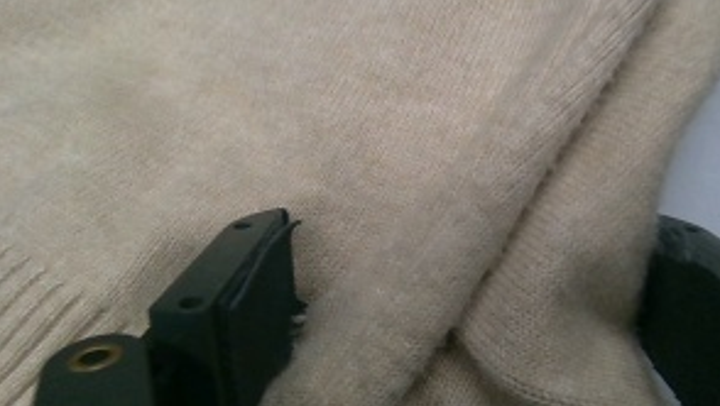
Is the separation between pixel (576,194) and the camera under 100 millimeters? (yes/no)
Yes.
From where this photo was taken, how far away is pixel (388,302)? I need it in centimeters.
The distance from the camera to pixel (388,302) is 8.7 centimeters.
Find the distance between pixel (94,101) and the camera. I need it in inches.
The camera is separated from pixel (94,101) by 6.1 inches.
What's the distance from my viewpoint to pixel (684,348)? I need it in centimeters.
The camera sees pixel (684,348) at a depth of 7.5 centimeters.
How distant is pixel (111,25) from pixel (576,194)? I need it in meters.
The 3D distance between pixel (576,194) and pixel (111,25) comes to 0.154 meters.
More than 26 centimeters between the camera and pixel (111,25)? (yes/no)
No.
